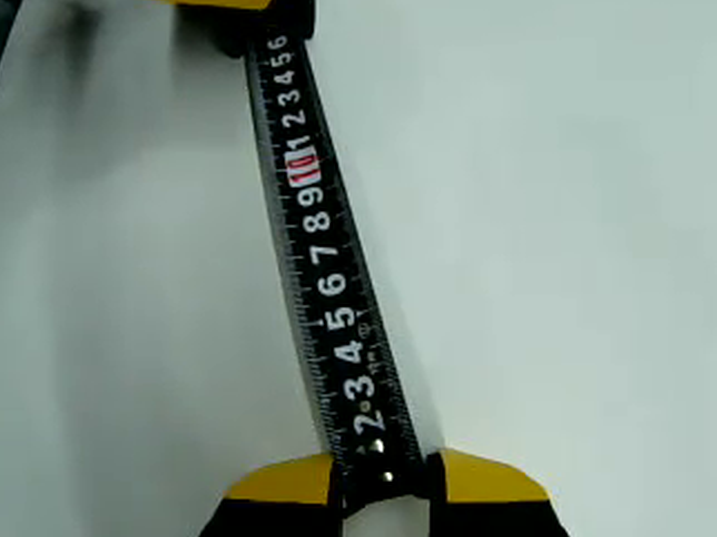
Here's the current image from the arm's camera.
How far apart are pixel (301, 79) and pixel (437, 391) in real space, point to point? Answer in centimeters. I'd say 11.1 cm.
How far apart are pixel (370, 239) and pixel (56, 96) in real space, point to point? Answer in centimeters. I'd say 16.6 cm.
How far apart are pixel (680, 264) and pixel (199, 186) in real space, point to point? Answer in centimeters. I'd say 17.1 cm.
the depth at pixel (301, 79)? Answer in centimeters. Pixel (301, 79) sits about 15.2 cm away.
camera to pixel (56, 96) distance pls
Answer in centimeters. 18.0 cm from the camera.
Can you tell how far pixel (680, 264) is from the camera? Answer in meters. Somewhere near 0.136 m.
